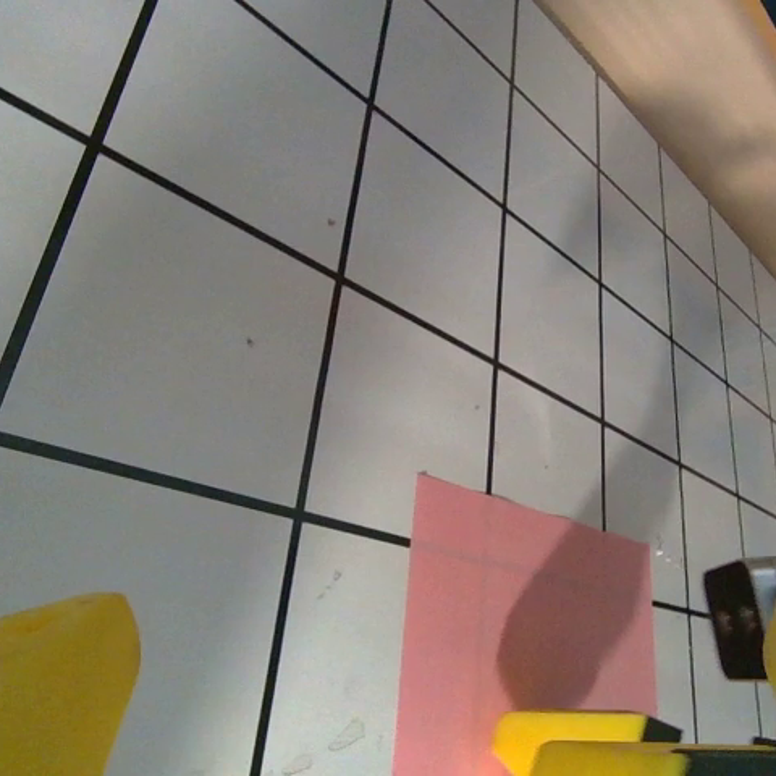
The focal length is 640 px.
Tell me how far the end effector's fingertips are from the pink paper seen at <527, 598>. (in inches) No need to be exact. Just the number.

9

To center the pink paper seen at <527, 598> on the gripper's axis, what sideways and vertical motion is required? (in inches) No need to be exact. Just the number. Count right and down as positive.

[2, 6]

